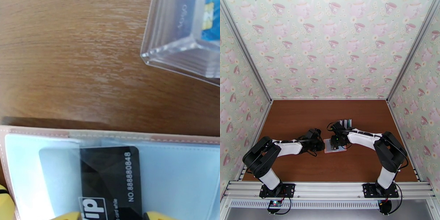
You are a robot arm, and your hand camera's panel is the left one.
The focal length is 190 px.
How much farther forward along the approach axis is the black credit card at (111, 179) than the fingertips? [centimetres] 1.2 centimetres
